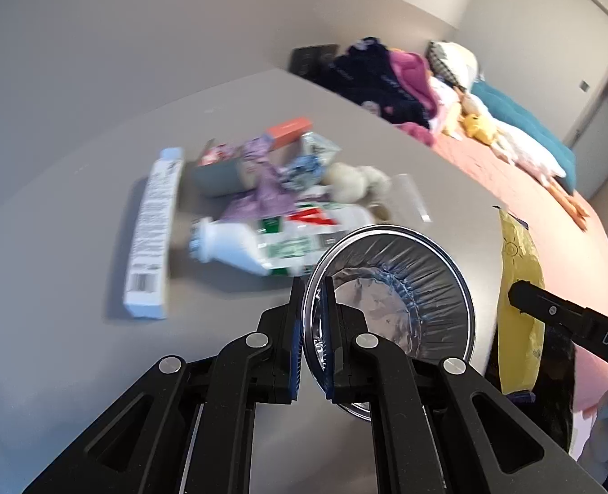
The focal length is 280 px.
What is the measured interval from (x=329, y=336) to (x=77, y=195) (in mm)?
284

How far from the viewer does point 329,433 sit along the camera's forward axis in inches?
6.24

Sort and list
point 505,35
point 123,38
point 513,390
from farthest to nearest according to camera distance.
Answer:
point 505,35 → point 123,38 → point 513,390

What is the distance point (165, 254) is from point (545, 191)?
1738mm

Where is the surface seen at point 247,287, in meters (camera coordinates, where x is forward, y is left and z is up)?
(0.208, 0.043, -0.032)

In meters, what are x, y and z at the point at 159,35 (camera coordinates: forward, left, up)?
(0.230, 0.183, 0.252)

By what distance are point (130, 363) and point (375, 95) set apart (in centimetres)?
59.1

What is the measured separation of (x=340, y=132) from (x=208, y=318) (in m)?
0.296

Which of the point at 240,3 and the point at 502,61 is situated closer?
the point at 240,3

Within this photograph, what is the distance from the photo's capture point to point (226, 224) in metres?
0.189

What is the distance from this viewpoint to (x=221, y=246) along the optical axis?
0.604 feet

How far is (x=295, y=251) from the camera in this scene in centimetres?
19.9

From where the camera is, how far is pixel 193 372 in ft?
0.235

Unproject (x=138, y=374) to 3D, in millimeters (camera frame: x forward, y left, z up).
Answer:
(151, 114, -90)

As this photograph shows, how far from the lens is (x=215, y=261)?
214 millimetres

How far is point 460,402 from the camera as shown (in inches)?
2.01

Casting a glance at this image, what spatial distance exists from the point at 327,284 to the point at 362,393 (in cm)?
4.8

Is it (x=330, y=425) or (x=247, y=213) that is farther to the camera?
(x=247, y=213)

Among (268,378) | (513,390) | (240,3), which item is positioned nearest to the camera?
(268,378)

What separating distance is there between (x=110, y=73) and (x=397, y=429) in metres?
0.381

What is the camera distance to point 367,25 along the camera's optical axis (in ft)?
1.921

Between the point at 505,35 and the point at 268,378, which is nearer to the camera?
the point at 268,378

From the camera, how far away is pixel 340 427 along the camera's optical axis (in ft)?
0.533
